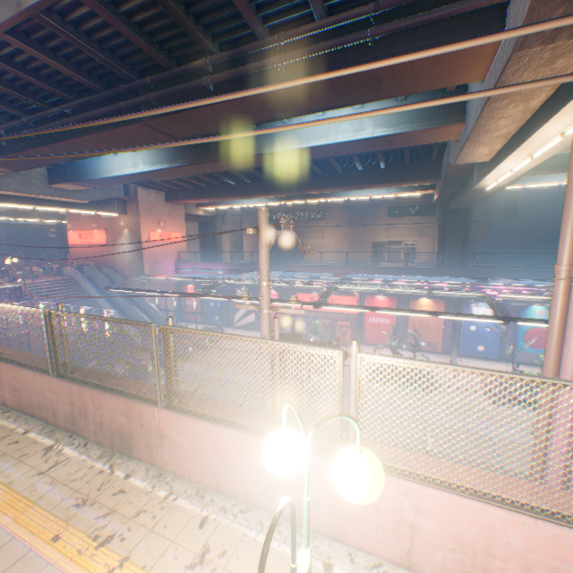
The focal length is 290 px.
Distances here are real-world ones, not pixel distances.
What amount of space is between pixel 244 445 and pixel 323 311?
23.9m

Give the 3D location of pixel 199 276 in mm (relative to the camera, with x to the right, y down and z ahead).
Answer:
(-9959, -1175, 32688)

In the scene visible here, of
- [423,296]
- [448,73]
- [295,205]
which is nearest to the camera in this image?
[448,73]

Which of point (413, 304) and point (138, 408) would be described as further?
point (413, 304)

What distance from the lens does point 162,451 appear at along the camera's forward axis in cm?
415

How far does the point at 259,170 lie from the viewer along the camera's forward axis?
25.1 meters

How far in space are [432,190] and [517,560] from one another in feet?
94.4

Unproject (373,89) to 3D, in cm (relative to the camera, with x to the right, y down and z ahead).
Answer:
(263, -594, 862)

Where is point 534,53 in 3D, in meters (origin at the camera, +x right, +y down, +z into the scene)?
(4.95, -4.67, 5.73)

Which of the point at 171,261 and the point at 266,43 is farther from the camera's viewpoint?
the point at 171,261

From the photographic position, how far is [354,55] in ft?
24.9

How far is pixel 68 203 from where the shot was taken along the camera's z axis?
2475 centimetres

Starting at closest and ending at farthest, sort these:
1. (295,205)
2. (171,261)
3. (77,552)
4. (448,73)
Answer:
(77,552)
(448,73)
(171,261)
(295,205)

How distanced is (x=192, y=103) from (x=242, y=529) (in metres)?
4.45

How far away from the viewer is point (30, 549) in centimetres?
316

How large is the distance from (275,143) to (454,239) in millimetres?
23997

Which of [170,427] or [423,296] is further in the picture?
[423,296]

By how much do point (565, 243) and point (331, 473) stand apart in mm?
4401

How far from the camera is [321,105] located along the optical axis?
31.5ft

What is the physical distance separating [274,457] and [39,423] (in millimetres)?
6004

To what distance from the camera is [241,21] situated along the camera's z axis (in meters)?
7.96

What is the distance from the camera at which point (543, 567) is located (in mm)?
2396

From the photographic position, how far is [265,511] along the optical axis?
3.53 m
